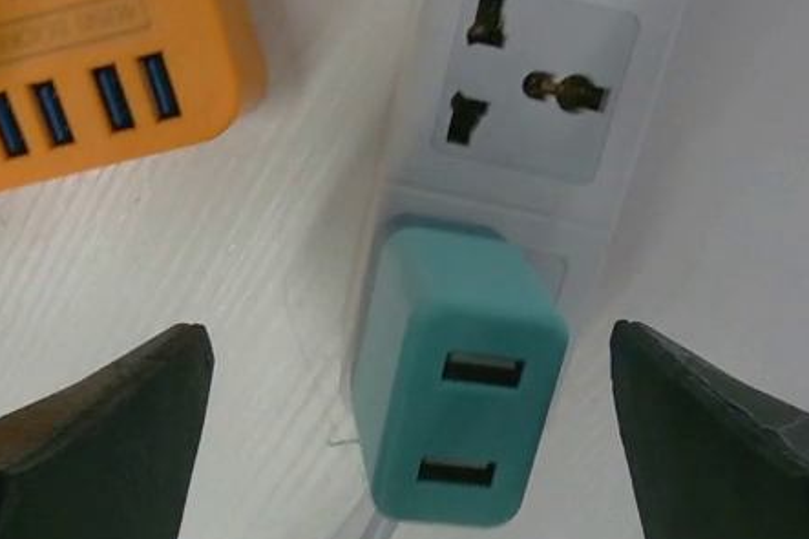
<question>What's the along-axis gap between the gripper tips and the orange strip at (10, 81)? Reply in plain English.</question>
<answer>Estimated 4 centimeters.</answer>
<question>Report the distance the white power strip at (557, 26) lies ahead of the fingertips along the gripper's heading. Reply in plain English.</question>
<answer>I'd say 5 centimeters.</answer>
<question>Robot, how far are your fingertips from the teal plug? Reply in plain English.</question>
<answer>approx 3 centimeters</answer>
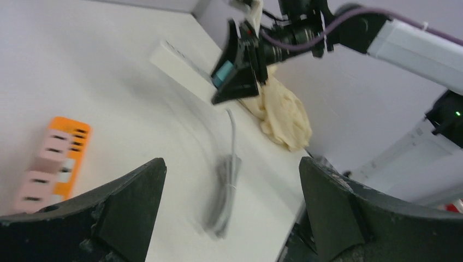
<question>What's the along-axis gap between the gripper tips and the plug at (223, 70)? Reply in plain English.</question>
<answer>Estimated 24 centimeters.</answer>
